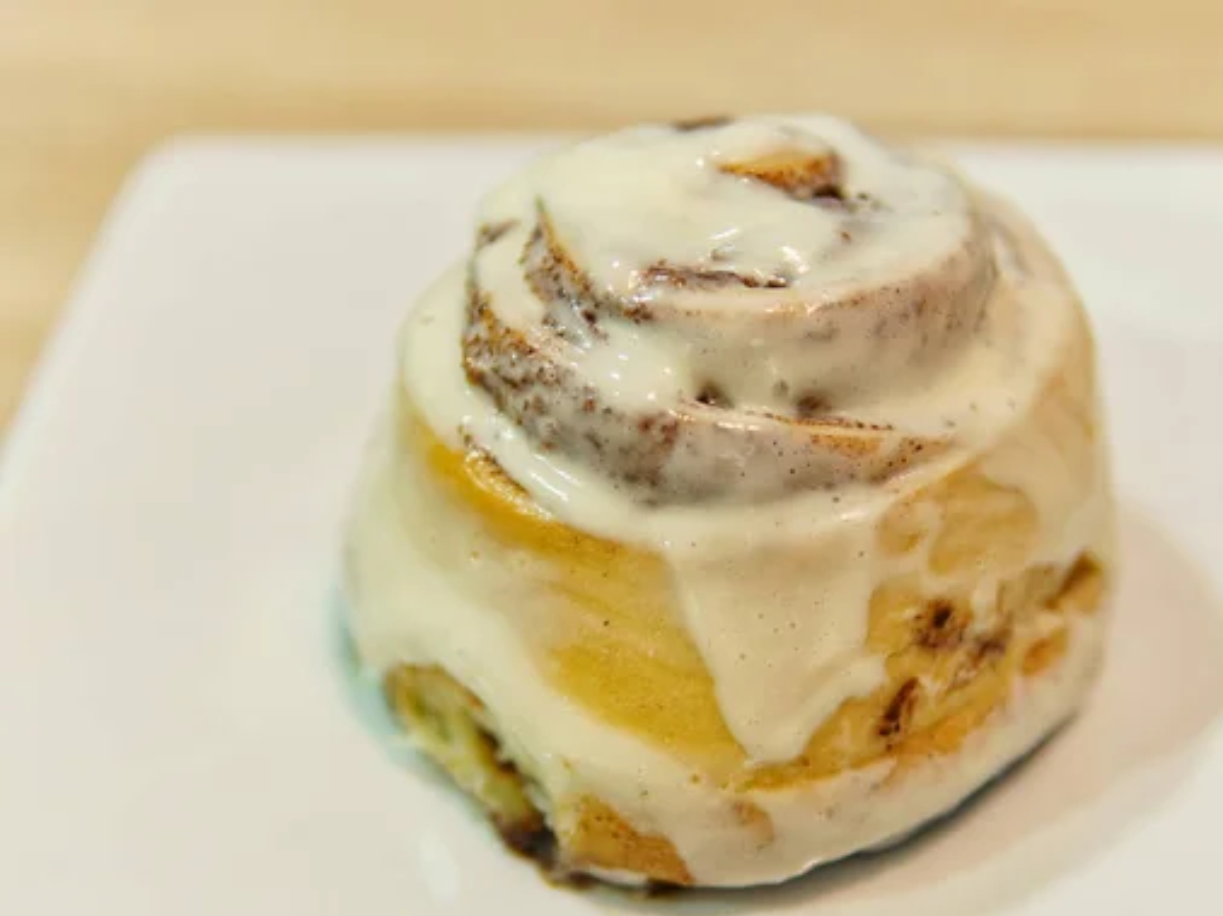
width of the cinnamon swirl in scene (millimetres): 88
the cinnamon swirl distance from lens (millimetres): 256
